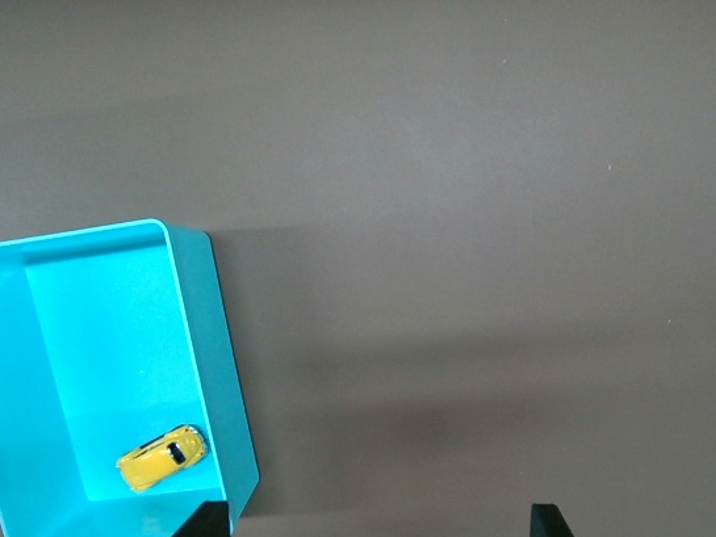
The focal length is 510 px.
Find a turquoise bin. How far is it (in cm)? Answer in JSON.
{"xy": [109, 330], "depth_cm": 57.6}
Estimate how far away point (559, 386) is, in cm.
56.3
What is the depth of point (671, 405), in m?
0.56
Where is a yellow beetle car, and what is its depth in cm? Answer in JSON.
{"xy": [163, 460], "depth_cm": 56.8}
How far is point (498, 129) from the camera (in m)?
0.52
